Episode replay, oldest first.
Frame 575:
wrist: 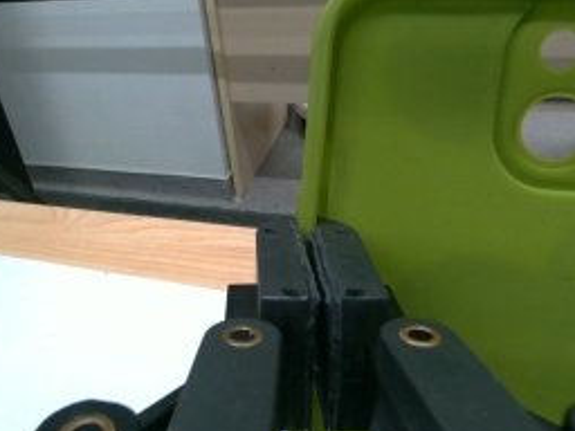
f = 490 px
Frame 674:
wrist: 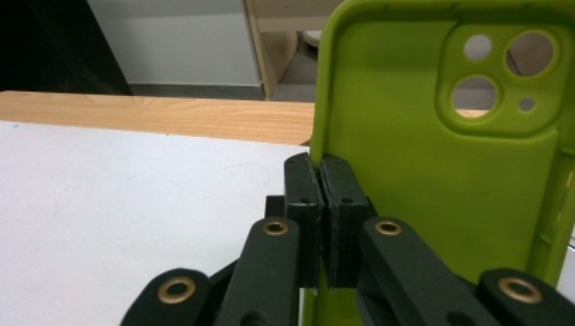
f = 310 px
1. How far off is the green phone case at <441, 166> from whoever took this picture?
10.3 cm.
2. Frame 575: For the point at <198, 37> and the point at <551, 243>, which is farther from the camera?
The point at <198, 37>.
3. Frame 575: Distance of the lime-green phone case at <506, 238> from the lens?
12.2 cm.
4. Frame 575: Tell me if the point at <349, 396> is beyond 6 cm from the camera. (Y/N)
Y.
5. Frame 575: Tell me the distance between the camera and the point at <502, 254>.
12.3 cm.
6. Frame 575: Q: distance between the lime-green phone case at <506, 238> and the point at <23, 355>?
27.3 cm.
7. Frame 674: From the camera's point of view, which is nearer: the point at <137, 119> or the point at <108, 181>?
The point at <108, 181>.
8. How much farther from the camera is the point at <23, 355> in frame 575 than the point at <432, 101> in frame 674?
17.8 cm.
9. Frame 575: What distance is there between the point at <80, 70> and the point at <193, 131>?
38.6 cm.
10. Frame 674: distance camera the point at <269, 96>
150.7 cm.
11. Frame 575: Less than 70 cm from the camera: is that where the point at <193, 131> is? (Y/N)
N.
